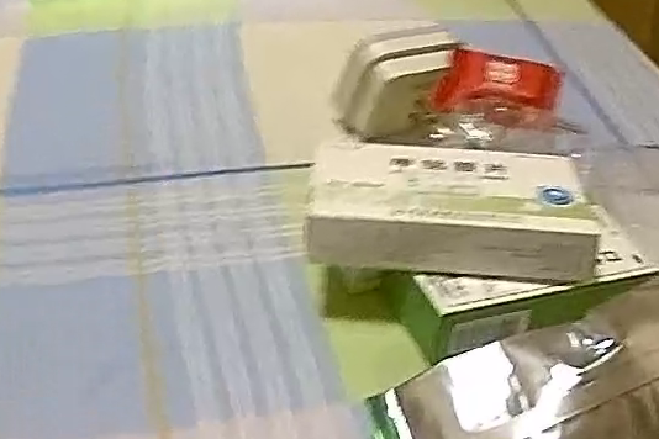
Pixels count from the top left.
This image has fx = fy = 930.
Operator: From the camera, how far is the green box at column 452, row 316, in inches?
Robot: 15.0 in
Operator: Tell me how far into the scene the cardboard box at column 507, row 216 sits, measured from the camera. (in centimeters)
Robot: 38.5 cm
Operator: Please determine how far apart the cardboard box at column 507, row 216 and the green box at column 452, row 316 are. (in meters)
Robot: 0.049 m
